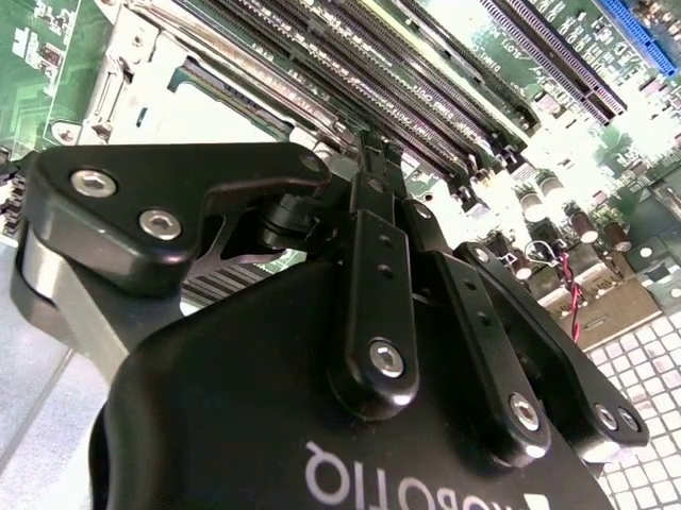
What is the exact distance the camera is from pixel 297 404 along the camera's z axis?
0.063 meters

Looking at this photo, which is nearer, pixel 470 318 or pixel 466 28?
pixel 470 318

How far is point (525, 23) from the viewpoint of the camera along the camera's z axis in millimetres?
117

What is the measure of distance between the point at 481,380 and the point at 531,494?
2.0 cm

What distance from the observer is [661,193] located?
157 millimetres

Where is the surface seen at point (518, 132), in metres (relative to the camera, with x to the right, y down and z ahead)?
(0.056, -0.037, 0.129)

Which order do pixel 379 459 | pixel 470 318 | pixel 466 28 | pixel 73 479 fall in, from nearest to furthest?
pixel 379 459, pixel 470 318, pixel 466 28, pixel 73 479

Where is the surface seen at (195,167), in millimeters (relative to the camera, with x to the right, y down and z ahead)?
(-31, -19, 91)

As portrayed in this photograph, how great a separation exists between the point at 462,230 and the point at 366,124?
0.207 ft

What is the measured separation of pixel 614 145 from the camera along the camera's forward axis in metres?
0.150

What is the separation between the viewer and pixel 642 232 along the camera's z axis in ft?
0.546

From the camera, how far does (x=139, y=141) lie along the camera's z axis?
0.489 feet

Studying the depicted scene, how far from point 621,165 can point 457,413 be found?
5.10 inches

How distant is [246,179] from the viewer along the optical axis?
98 mm

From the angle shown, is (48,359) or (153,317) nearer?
(153,317)

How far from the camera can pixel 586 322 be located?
17.7cm

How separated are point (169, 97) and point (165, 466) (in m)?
0.122
